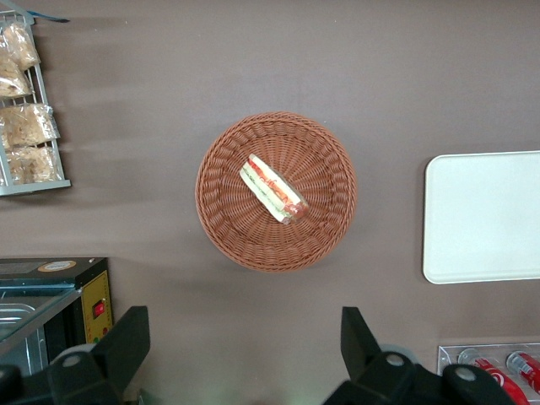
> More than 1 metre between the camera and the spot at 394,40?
No.
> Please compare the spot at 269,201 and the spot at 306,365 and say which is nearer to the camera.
spot at 269,201
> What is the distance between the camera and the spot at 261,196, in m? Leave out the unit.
0.561
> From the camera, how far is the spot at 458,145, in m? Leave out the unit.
0.614
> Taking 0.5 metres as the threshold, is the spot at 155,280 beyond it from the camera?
Yes.
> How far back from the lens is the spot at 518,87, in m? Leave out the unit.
0.601
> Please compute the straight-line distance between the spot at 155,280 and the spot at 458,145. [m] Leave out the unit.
0.640
